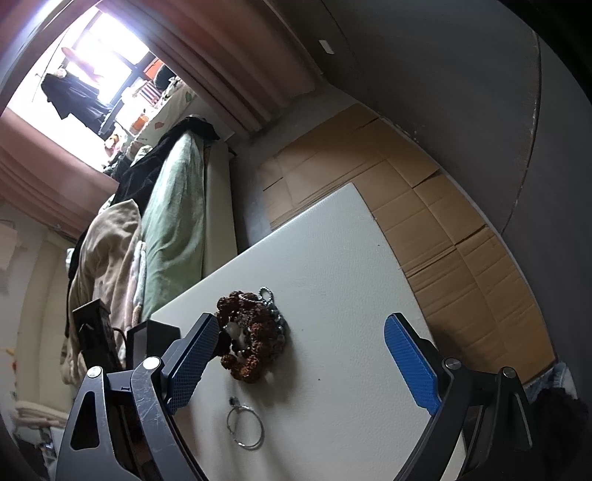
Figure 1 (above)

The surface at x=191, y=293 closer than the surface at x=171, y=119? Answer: yes
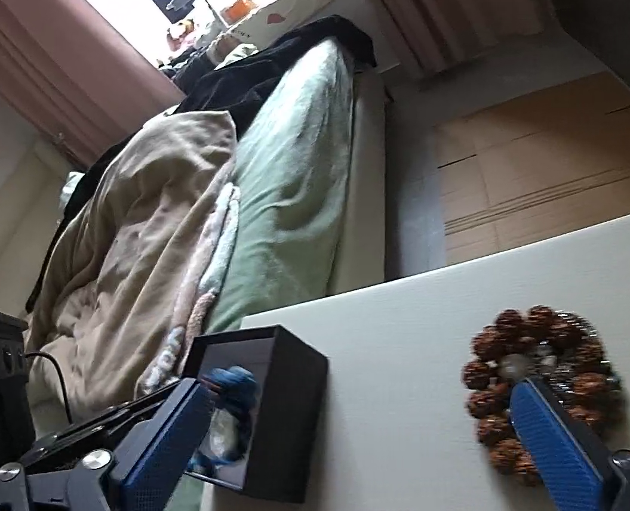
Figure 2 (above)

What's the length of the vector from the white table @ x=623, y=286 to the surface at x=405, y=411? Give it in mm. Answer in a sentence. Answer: It comes to 161 mm.
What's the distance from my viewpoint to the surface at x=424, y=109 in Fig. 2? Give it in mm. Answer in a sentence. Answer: I'd estimate 1285 mm.
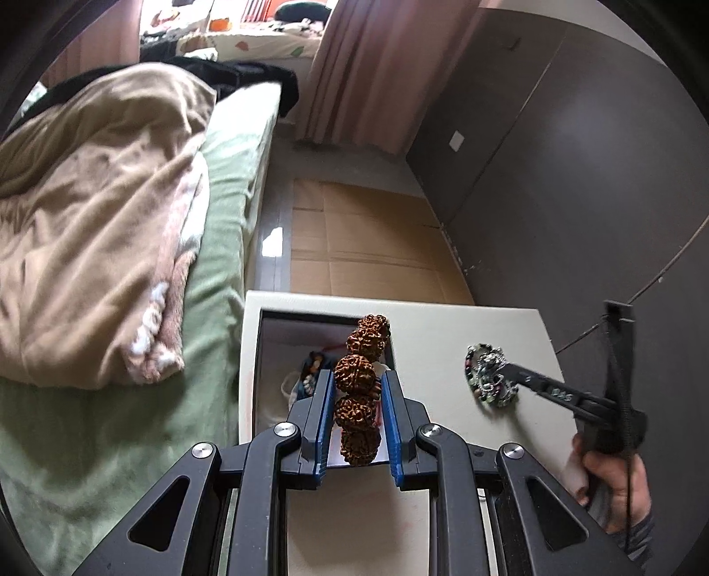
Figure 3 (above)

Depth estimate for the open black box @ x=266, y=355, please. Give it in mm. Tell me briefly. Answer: About 208 mm.
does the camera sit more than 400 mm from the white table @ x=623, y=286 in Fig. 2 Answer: no
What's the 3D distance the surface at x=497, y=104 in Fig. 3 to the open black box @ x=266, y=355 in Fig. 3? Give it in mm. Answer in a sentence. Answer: That's roughly 1237 mm.
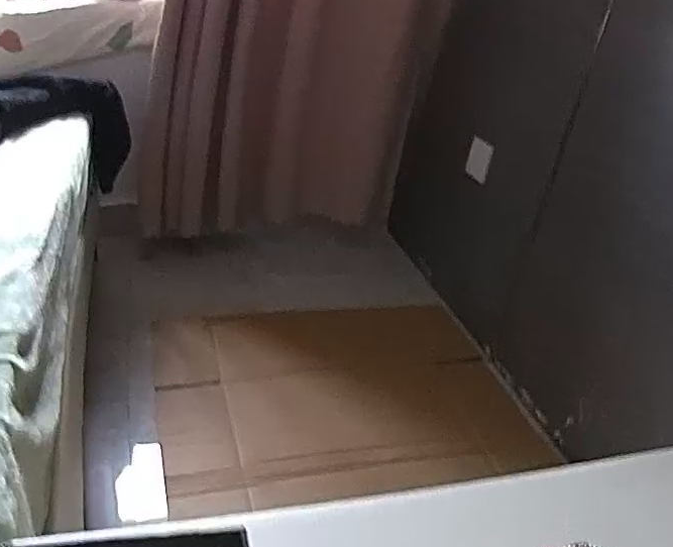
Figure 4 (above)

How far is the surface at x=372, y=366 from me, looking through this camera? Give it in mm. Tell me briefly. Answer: Estimated at 1234 mm.
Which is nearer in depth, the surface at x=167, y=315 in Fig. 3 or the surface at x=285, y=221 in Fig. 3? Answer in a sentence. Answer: That's the surface at x=167, y=315 in Fig. 3.
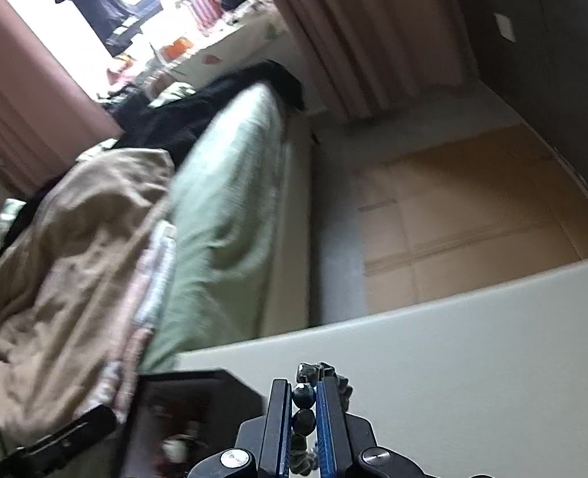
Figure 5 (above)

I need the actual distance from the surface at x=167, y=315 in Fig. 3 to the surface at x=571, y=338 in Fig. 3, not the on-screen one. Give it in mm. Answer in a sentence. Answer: They're about 882 mm apart.
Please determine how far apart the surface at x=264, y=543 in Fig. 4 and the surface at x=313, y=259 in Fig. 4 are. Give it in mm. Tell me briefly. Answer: approx 1364 mm
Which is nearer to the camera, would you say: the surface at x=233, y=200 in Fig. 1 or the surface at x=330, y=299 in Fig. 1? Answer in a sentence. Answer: The surface at x=330, y=299 in Fig. 1 is nearer.
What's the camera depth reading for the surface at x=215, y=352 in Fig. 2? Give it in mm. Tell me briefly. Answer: 304 mm.
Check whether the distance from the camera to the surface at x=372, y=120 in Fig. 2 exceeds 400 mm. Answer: yes
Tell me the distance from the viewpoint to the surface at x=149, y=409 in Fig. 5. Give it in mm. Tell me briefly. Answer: Around 268 mm.
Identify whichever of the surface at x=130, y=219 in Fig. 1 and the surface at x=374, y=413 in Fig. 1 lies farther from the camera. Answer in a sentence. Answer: That's the surface at x=130, y=219 in Fig. 1.
